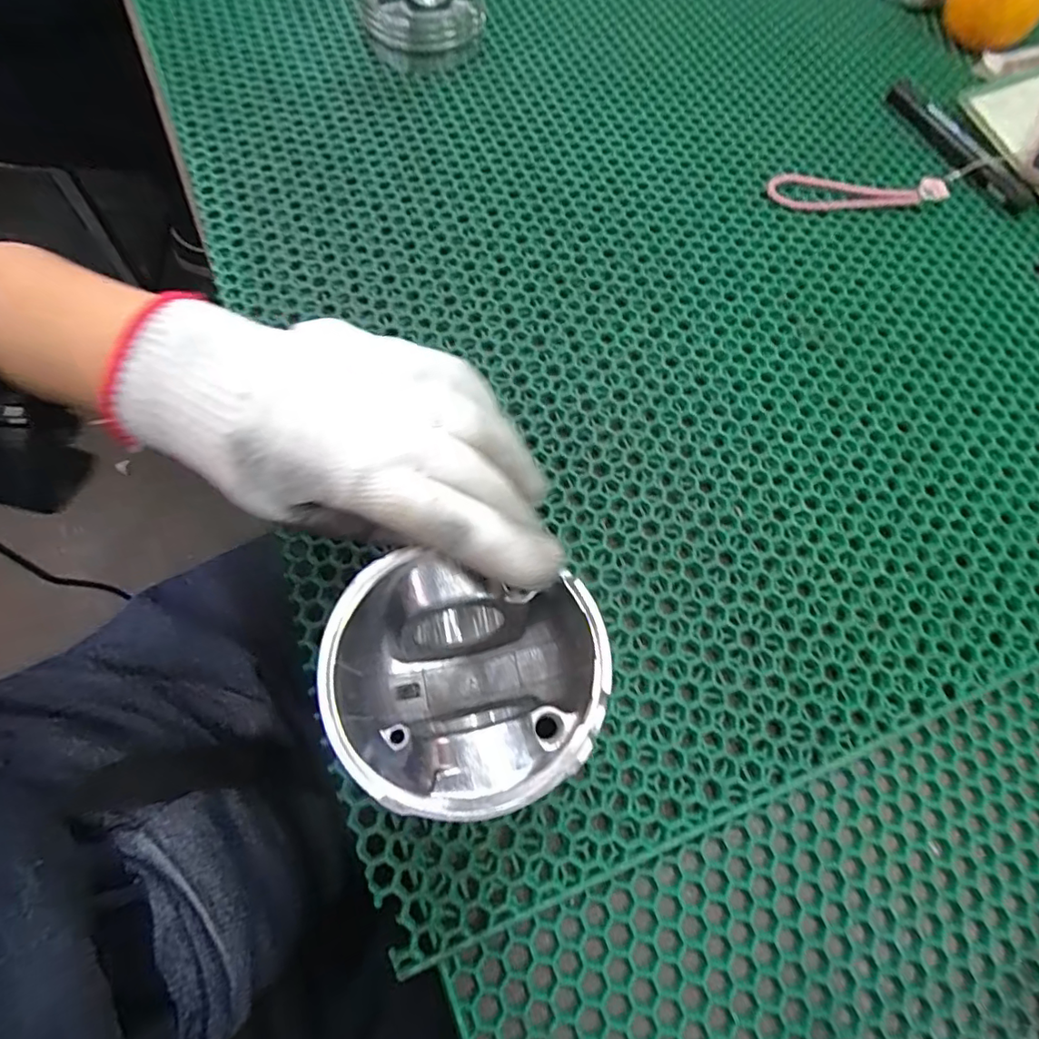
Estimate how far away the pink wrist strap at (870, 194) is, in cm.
40.0
